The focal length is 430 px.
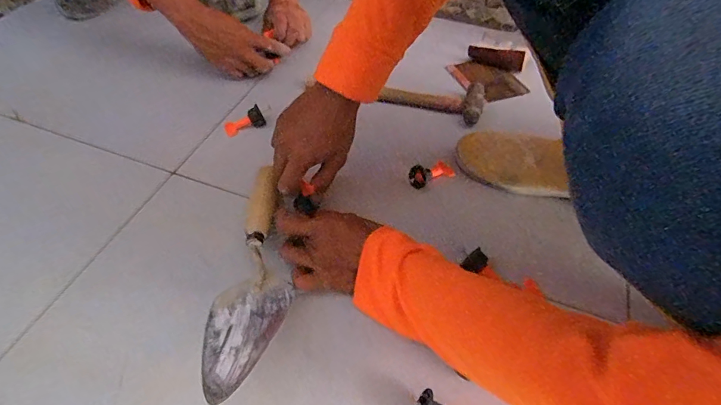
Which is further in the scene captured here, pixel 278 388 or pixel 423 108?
pixel 423 108

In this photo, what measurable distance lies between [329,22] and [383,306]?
0.71 metres

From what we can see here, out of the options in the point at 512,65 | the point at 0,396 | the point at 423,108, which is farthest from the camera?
the point at 512,65

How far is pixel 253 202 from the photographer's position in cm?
51.8

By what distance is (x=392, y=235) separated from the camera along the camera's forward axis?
0.46m

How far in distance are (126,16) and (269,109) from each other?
45.2 cm

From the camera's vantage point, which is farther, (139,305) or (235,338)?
(139,305)

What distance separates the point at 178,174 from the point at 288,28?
0.33m

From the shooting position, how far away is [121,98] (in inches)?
30.43

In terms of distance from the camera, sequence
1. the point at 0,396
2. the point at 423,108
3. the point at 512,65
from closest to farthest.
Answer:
the point at 0,396 → the point at 423,108 → the point at 512,65

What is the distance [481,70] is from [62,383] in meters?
0.75

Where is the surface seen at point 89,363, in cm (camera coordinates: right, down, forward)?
(-27.7, 16.4, 43.7)

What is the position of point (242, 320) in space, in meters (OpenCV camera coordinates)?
(-0.120, 0.120, 0.438)

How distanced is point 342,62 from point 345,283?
0.25 metres

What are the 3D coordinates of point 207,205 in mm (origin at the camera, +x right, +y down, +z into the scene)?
(-207, 4, 579)

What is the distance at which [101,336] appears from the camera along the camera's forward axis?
0.45 meters

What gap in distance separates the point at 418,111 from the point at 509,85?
0.18 m

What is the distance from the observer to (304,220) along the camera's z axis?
1.618 feet

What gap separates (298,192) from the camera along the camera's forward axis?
50.2cm

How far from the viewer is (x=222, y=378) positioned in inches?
15.00

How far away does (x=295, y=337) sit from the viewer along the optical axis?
45.3 cm

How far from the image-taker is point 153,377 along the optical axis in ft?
1.42

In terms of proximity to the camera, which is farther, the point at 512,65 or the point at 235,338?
the point at 512,65
